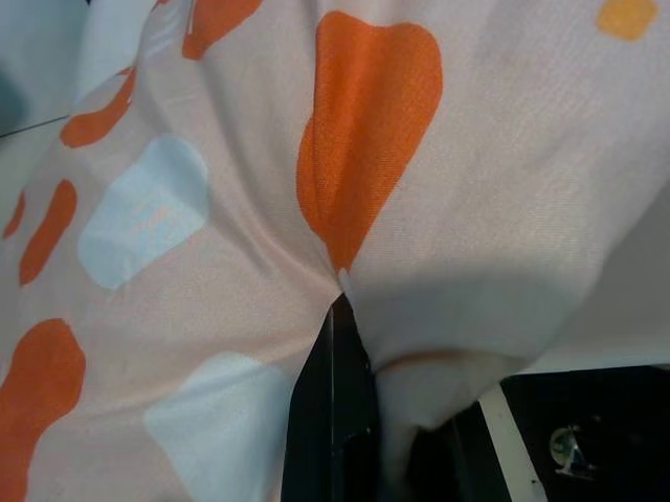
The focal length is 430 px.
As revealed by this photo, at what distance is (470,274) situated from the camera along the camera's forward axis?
0.218 ft

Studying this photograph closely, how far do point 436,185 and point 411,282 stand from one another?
1.8 cm

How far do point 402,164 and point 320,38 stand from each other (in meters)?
0.042

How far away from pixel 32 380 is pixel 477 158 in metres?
0.135

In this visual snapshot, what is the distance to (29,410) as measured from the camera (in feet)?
0.388

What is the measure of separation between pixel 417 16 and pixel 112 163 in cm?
10.7

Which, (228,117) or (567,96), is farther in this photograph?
(228,117)

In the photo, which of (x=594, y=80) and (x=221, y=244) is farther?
(x=221, y=244)

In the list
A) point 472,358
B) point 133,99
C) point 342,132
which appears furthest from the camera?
point 133,99

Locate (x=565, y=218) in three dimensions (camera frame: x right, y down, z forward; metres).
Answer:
(0.037, -0.005, 0.066)

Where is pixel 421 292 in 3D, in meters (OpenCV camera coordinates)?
(0.014, 0.007, 0.070)

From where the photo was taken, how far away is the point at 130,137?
13.9cm

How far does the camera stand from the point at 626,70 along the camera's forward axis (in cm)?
7.0

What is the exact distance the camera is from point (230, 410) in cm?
9.9

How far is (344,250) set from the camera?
0.083 metres

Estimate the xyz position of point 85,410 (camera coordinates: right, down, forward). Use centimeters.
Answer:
(-6.5, 4.2, 10.9)

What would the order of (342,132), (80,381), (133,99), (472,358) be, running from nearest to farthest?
1. (472,358)
2. (342,132)
3. (80,381)
4. (133,99)

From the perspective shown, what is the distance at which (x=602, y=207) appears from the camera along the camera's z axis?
6.7 centimetres

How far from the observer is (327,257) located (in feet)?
0.329

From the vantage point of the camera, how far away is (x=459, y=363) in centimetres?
6.6

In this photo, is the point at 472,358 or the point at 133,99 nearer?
the point at 472,358

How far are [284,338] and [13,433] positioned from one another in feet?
0.278
